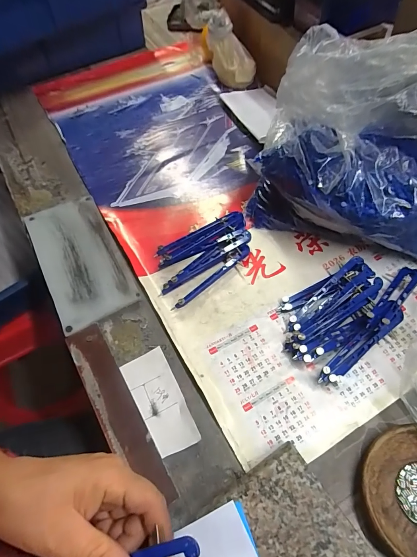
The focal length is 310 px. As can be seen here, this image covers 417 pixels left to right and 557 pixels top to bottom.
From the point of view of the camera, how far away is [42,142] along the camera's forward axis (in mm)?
574

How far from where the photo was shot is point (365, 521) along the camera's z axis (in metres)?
0.23

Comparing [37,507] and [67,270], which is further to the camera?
[67,270]

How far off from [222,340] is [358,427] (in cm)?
16.6

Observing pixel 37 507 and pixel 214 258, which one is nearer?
pixel 37 507

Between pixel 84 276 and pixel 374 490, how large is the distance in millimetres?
384

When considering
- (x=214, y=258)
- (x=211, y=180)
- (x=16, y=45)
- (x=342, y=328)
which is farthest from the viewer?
(x=16, y=45)

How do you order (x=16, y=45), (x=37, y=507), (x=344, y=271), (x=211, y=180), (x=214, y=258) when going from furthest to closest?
(x=16, y=45), (x=211, y=180), (x=214, y=258), (x=344, y=271), (x=37, y=507)

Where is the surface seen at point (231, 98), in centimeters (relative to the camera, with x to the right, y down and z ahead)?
(4.5, -31.3, 59.5)

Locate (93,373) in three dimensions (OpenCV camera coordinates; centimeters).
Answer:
(-12.0, 10.4, 33.2)

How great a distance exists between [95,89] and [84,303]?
47.0 centimetres

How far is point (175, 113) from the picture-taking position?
59.6 centimetres

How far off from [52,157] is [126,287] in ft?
0.99

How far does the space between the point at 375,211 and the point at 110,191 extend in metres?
0.37

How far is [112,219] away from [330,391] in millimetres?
358

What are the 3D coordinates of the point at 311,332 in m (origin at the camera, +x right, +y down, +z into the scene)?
(0.112, 0.060, 0.319)

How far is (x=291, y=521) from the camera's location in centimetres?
22.3

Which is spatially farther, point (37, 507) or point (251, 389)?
point (251, 389)

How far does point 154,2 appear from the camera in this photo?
85.4cm

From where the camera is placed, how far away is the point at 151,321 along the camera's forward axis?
14.43 inches

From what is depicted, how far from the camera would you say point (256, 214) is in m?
0.43

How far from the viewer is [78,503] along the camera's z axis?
0.19 meters

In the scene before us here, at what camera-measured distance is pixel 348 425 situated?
278 mm
